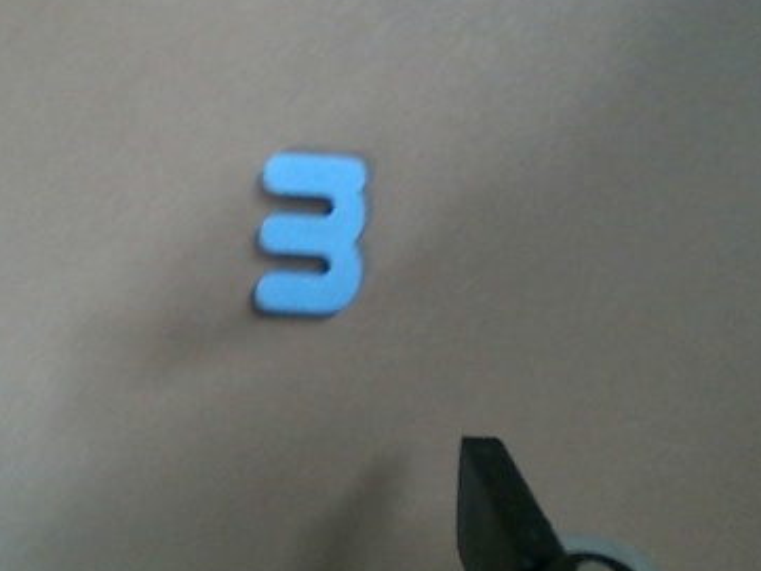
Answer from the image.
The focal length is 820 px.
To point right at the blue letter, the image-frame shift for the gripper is up.
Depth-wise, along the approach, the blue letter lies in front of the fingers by 3.2 cm.
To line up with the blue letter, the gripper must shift right.
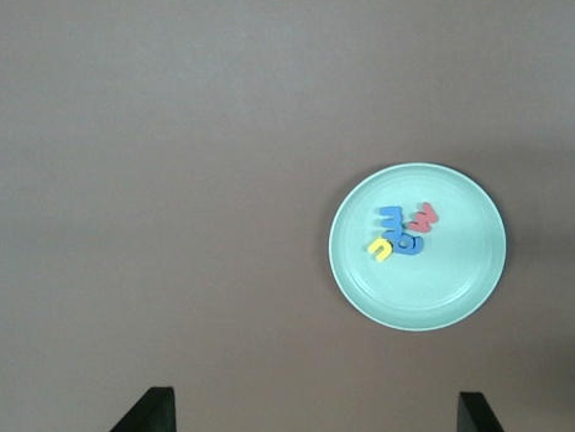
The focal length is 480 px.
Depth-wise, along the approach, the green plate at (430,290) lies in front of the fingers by 40.9 cm.
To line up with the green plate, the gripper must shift right.
